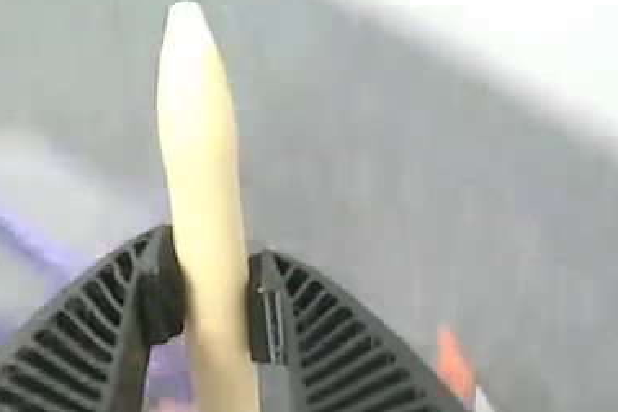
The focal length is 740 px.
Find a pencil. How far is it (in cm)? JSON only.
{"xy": [195, 154], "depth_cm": 10.8}
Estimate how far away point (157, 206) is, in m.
0.414
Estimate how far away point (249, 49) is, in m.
0.490
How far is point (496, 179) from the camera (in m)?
0.452
